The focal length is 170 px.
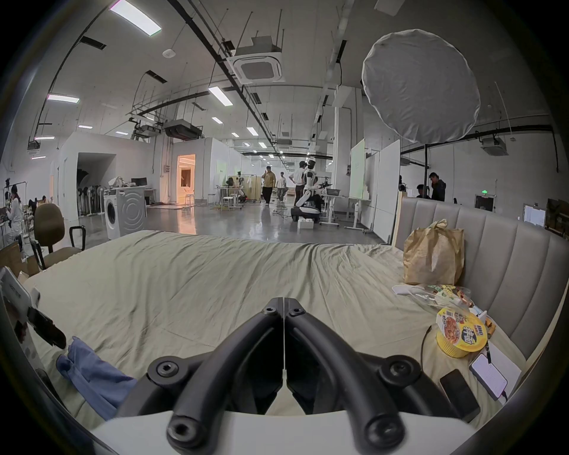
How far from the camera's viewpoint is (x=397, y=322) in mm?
357

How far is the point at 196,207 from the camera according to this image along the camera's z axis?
573.0cm

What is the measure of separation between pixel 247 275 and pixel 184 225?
353.8 cm

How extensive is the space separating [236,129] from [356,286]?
809.0cm

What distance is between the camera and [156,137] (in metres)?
5.19

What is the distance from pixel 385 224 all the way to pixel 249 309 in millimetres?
2887

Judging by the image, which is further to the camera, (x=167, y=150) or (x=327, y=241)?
(x=167, y=150)

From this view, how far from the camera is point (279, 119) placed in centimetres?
654.8

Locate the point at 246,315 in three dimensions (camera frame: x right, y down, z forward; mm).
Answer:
(-101, 233, 400)

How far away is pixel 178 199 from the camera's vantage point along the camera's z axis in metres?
6.36

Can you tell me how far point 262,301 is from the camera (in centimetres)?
46.7

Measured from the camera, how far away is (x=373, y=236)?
314.6cm

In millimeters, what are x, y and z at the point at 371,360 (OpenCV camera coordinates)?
(37, 56, 50)

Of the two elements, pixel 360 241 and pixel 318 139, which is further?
pixel 318 139

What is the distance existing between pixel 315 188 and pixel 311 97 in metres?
4.27

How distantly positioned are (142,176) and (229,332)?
26.590ft

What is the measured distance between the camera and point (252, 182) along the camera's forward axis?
6.88 metres

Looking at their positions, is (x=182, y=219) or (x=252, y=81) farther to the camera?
(x=182, y=219)

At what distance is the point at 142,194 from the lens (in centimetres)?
201.5

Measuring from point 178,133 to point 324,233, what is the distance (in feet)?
21.64

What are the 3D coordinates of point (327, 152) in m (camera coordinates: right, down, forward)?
(1.869, -3.278, 6.674)

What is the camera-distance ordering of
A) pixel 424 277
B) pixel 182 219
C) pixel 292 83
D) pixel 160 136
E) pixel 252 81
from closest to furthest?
pixel 424 277, pixel 252 81, pixel 182 219, pixel 292 83, pixel 160 136

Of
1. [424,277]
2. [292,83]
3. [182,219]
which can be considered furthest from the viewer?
[292,83]
